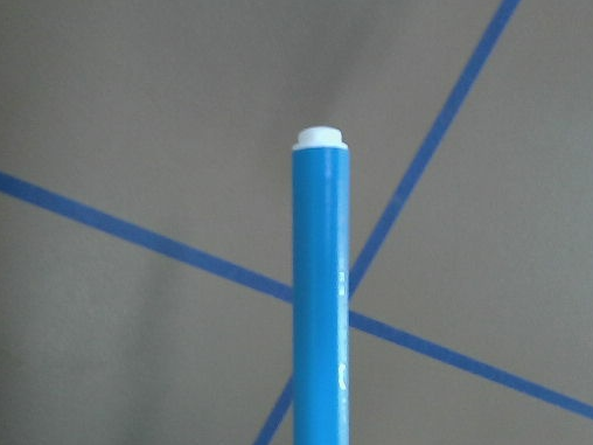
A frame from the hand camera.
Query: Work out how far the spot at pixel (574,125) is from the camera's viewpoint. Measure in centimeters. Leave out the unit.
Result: 35.2
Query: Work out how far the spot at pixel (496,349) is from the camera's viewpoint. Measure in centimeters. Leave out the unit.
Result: 37.5
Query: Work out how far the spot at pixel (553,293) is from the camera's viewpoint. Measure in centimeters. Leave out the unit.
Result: 37.9
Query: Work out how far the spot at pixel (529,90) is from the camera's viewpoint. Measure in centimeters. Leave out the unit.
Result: 33.7
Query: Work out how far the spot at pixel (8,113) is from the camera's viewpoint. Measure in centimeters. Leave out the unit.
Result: 25.7
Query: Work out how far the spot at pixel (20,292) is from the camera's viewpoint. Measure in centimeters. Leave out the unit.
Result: 27.8
